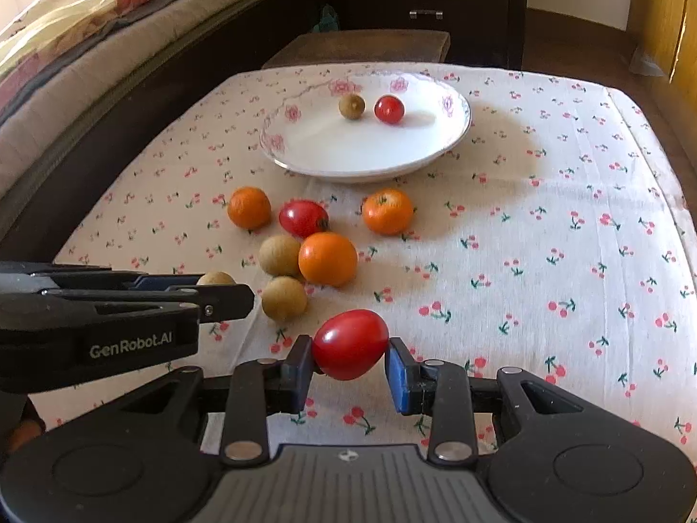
Q1. The orange at (326, 254): how wide, in cm?
A1. The width across the orange at (326, 254) works out to 3.6 cm.

Q2. Need depth of the orange at (326, 254) from the camera. In cm, please.
A2. The distance from the camera to the orange at (326, 254) comes out to 21.5 cm.

Q3. What's farther from the viewpoint: the glossy red tomato at (388, 109) or the cherry-print cloth at (550, 254)?
A3. When the glossy red tomato at (388, 109) and the cherry-print cloth at (550, 254) are compared by camera distance, the farther is the glossy red tomato.

